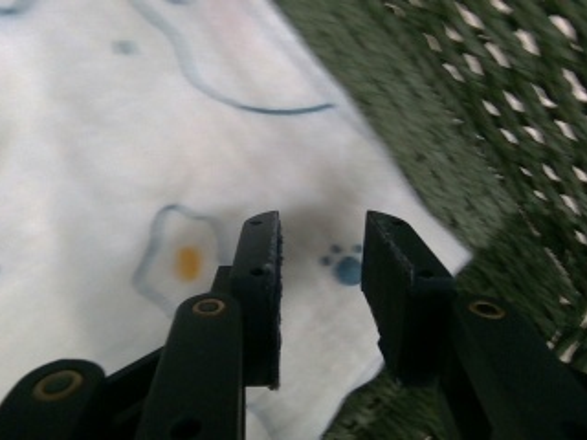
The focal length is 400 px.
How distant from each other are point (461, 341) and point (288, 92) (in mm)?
83

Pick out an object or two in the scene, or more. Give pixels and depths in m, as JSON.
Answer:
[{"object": "white cloth", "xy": [83, 184], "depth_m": 0.106}]

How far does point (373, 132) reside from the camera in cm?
13.6

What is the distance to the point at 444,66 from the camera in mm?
131

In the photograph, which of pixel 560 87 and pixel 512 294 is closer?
pixel 560 87

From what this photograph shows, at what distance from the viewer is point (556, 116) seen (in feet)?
0.365

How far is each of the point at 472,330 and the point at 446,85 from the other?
0.099 metres

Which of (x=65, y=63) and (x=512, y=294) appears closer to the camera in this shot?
(x=65, y=63)

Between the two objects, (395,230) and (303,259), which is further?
(303,259)

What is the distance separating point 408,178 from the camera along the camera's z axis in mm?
141

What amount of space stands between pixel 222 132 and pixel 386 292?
0.063 m

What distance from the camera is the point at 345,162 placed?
0.417ft

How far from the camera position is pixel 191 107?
0.108 metres

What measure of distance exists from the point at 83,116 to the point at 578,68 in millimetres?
123

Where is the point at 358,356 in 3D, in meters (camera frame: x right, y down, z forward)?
(0.022, 0.046, 0.134)

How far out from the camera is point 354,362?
0.134m

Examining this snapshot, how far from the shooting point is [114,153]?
0.106 metres

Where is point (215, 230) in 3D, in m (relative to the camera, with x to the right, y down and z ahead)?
(-0.024, 0.003, 0.120)
